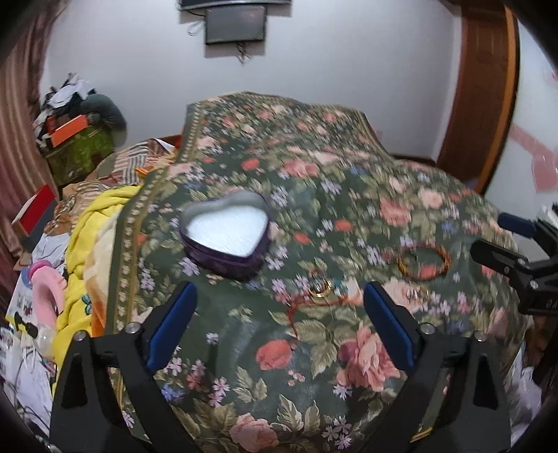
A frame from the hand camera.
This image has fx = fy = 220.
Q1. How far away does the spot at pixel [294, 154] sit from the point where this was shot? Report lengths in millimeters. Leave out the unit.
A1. 358

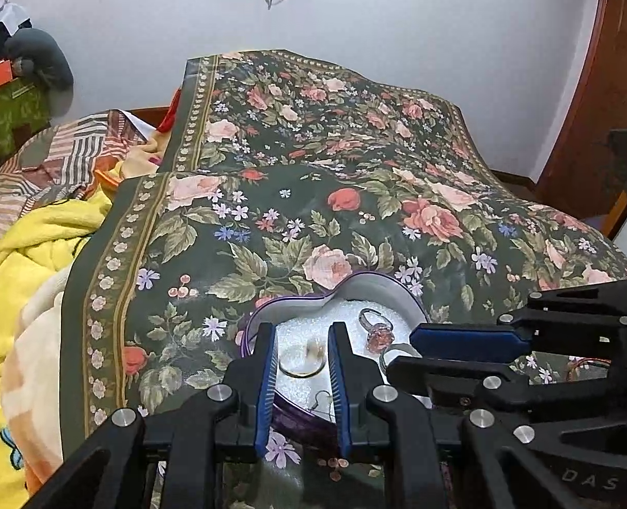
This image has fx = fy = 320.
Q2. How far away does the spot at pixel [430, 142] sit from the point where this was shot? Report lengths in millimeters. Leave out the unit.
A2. 690

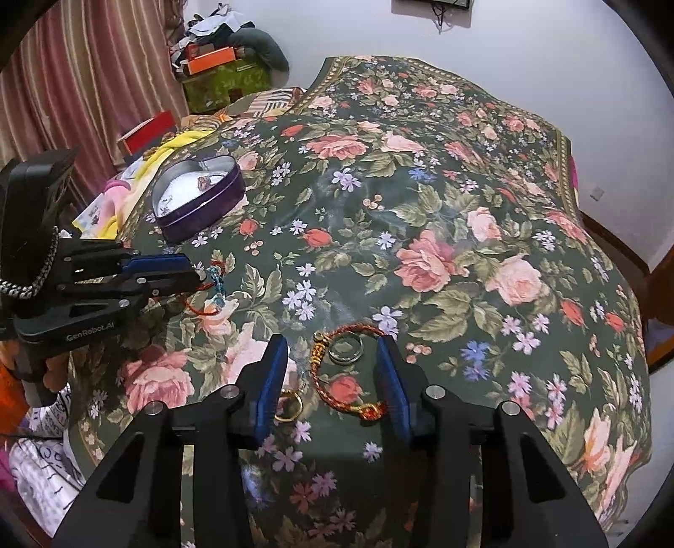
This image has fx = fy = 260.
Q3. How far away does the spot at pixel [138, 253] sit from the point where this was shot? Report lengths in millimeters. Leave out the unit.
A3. 167

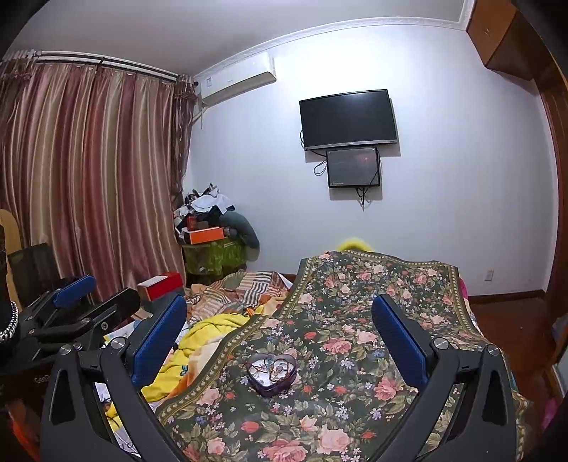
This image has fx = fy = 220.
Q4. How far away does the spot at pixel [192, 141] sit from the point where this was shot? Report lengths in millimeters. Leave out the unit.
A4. 2228

